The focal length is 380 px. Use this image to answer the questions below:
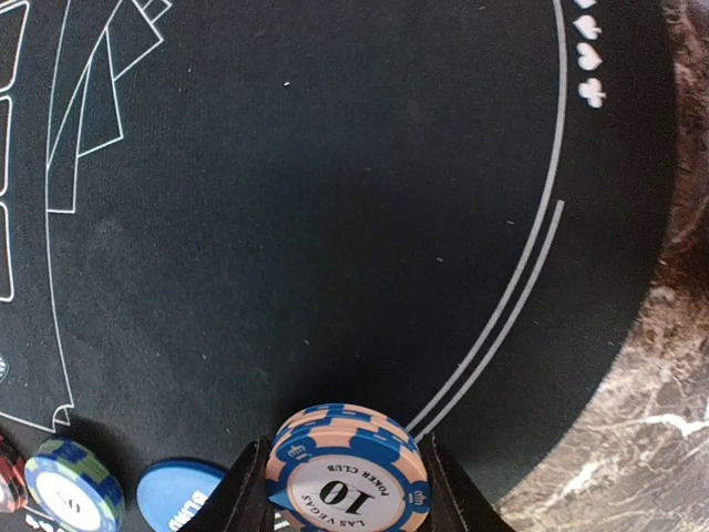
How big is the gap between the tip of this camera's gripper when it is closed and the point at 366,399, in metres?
0.018

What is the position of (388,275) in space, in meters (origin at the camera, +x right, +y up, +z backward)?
(0.011, -0.002, -0.095)

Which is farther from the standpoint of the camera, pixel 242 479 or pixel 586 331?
pixel 586 331

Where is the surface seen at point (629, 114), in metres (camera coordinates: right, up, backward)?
(0.088, 0.047, -0.088)

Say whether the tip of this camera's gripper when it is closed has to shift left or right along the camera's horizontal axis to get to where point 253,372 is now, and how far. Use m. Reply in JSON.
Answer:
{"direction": "left", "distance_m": 0.025}

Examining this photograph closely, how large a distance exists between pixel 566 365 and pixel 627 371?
3.3 cm

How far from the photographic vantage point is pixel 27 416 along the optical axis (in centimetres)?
10.1

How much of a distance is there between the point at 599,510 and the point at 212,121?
210 millimetres

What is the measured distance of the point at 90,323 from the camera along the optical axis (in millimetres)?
95

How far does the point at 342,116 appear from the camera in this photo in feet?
0.287

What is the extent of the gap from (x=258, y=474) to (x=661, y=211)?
0.462 feet

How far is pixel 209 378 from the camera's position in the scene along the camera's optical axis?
0.324ft

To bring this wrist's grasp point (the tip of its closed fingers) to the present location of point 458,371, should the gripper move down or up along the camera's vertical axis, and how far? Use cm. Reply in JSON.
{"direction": "up", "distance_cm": 2.3}

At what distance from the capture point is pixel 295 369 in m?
0.099

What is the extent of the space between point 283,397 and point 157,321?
4.1cm

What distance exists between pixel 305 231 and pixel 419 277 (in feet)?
0.101

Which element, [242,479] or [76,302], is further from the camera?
[76,302]

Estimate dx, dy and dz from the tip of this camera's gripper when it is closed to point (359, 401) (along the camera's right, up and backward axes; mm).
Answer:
(4, 14, -7)

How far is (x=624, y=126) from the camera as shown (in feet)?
0.290

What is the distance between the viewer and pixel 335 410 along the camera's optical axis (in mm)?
85

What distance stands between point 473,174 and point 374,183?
0.084 ft

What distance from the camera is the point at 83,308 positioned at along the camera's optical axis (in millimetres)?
94

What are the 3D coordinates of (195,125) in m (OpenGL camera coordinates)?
(-0.038, 0.036, -0.087)

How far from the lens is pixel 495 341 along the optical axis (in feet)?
0.324
